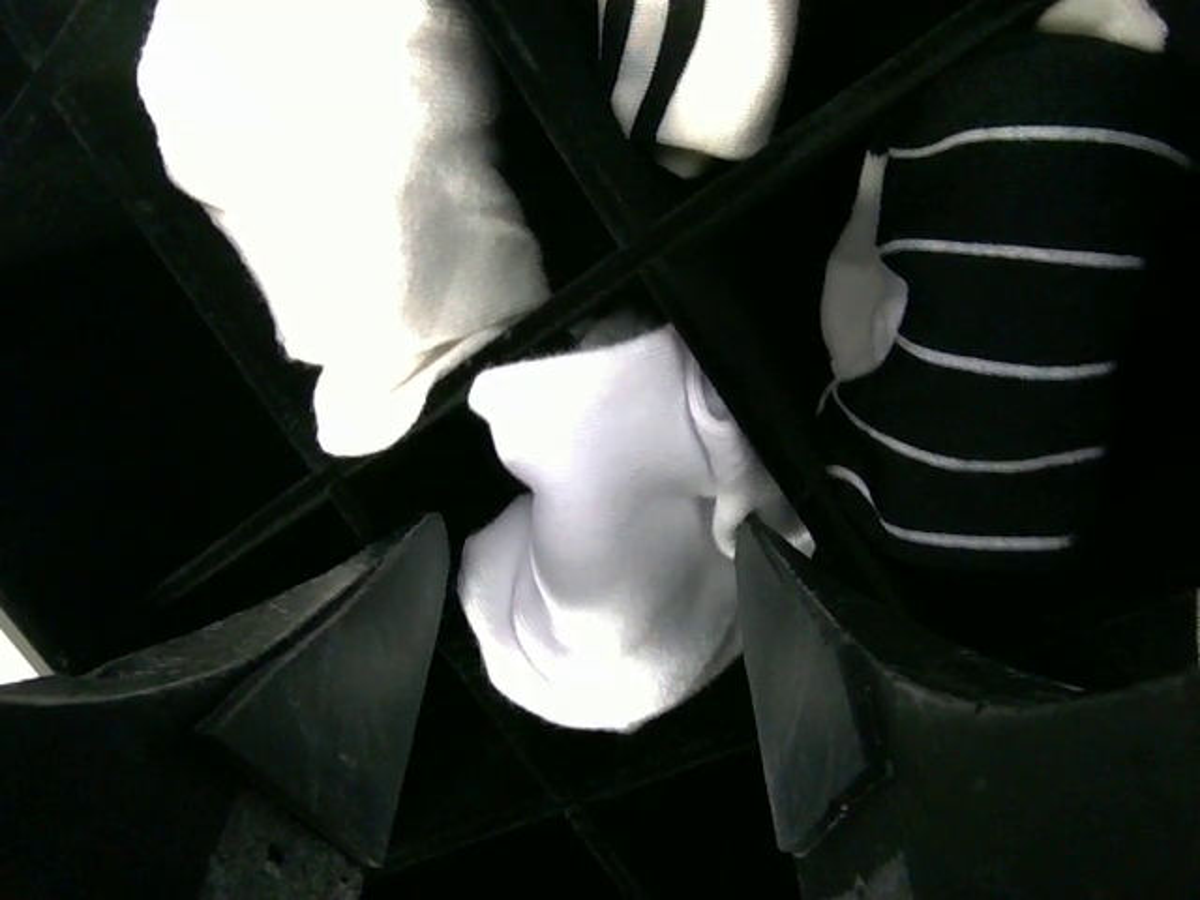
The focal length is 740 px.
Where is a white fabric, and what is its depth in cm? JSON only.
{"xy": [323, 126], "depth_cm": 12.5}
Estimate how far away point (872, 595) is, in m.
0.125
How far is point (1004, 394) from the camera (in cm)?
11.3
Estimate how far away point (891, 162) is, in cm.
12.0
